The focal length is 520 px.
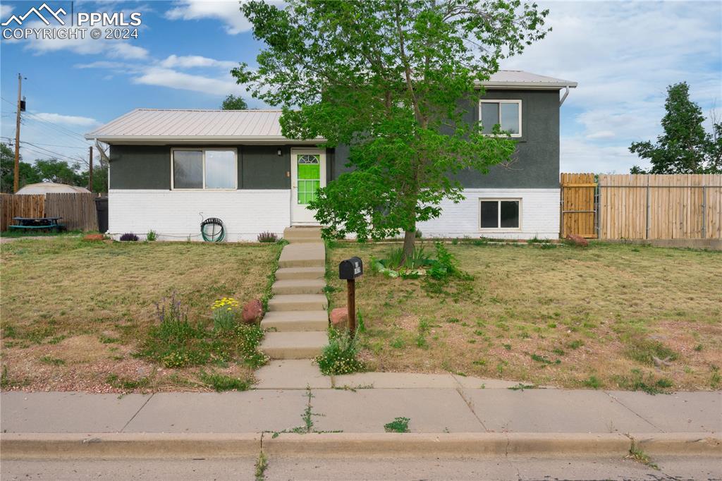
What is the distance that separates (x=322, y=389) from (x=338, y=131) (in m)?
5.73

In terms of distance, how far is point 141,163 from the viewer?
15703 mm

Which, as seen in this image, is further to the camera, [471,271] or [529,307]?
[471,271]

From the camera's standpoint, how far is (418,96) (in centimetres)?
1040

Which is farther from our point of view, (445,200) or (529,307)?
(445,200)

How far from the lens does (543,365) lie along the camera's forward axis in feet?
21.2

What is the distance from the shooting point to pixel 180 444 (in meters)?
4.42

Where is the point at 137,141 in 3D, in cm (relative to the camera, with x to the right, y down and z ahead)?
(-665, -295, 1538)

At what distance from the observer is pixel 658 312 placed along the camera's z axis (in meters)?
8.52

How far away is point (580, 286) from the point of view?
386 inches

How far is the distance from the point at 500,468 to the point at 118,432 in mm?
3298

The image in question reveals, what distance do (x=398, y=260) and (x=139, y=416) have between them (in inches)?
248

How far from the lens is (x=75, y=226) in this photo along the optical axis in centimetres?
2112

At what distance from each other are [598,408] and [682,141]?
2344cm

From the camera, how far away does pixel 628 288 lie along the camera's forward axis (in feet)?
32.3

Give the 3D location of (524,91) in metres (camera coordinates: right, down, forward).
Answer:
(4.98, -4.55, 15.74)

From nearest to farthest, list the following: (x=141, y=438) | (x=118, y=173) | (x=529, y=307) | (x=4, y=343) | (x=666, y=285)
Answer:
(x=141, y=438), (x=4, y=343), (x=529, y=307), (x=666, y=285), (x=118, y=173)

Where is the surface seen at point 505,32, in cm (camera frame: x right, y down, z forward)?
(273, -393, 978)

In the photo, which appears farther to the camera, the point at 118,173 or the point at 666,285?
the point at 118,173

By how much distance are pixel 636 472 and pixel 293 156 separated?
13.1 meters

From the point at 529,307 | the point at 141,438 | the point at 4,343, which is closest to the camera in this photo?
the point at 141,438

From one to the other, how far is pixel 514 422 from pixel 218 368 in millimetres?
3455

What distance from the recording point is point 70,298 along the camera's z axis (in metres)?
8.56
